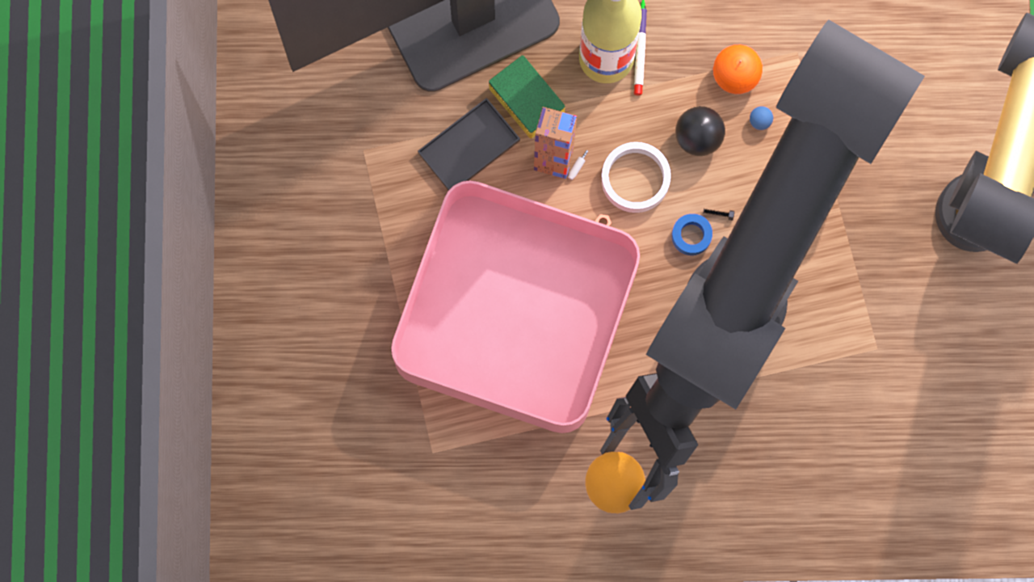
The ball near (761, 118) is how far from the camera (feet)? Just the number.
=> 10.1
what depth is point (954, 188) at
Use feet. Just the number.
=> 10.0
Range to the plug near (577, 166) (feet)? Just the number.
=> 10.1
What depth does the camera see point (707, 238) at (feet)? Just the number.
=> 10.0
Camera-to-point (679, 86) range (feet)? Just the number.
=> 10.2
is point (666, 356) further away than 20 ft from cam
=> no
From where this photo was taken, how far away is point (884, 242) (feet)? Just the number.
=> 10.1
